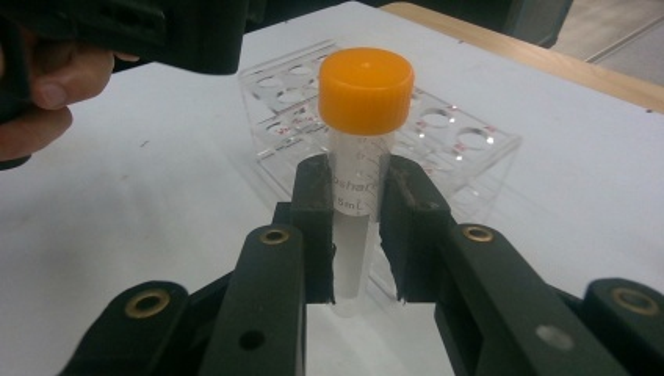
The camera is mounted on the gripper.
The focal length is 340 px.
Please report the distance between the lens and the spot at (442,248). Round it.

It's about 8cm away.

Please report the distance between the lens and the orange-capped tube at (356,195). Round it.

It's about 9cm away.

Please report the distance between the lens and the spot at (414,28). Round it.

It's about 44cm away.

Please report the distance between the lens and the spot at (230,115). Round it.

It's about 32cm away.

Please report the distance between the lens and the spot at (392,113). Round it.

It's about 7cm away.

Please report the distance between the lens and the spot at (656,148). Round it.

It's about 26cm away.

